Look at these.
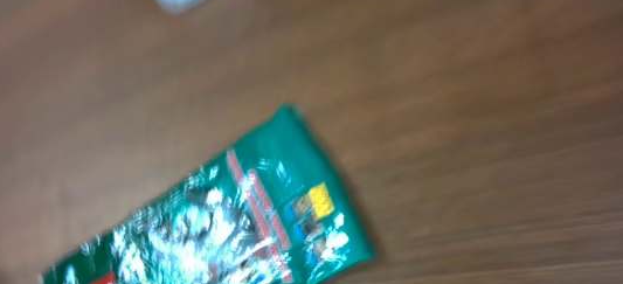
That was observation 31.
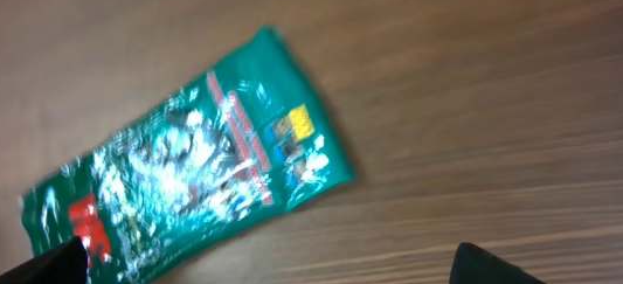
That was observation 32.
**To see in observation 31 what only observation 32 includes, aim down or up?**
down

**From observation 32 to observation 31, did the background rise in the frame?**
no

